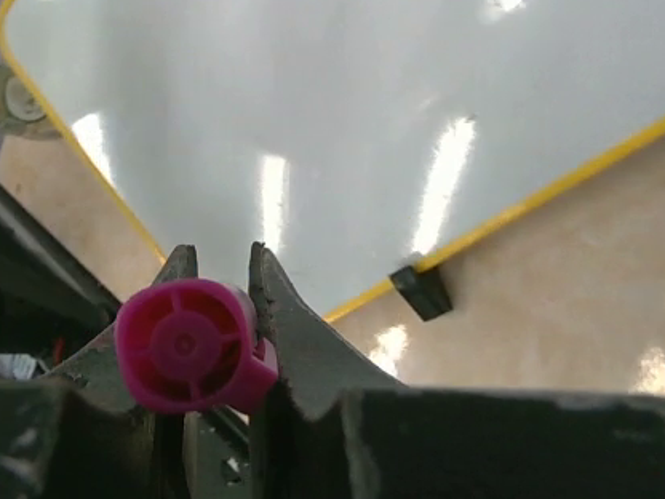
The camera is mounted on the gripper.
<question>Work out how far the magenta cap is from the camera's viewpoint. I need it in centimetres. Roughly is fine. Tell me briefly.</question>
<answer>Around 7 centimeters.</answer>
